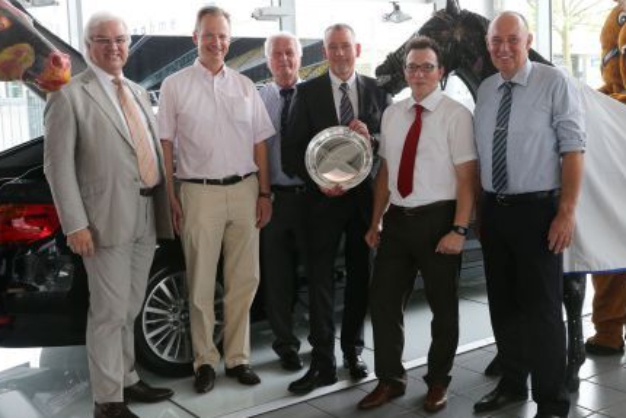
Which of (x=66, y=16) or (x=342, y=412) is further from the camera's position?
(x=66, y=16)

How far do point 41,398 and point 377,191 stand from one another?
1806 mm

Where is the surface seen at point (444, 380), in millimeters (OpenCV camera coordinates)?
(562, 731, 3348)

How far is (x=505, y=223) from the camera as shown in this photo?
302 cm

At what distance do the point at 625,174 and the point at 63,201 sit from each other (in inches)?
94.2

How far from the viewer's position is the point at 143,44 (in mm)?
6576

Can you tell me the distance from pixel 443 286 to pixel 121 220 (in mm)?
1314

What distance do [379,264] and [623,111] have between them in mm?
1311

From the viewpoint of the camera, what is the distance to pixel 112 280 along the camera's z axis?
125 inches

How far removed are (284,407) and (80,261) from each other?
3.52 feet

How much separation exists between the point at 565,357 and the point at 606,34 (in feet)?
6.05

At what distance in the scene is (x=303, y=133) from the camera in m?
3.50

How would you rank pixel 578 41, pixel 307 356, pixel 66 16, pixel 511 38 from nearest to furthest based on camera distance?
pixel 511 38 < pixel 307 356 < pixel 66 16 < pixel 578 41

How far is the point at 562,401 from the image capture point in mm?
3061

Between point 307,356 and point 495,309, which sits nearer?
point 495,309

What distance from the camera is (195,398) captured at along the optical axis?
3553mm

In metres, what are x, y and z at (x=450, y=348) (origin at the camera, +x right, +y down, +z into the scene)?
(0.58, 0.58, 3.28)

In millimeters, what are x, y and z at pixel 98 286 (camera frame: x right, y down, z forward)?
(-851, 306, 3187)

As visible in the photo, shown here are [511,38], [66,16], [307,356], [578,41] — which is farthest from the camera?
[578,41]

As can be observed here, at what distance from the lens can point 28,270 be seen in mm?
3340

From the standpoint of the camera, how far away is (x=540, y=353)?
3.02m

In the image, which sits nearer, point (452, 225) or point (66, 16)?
point (452, 225)

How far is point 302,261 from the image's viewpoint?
385 cm
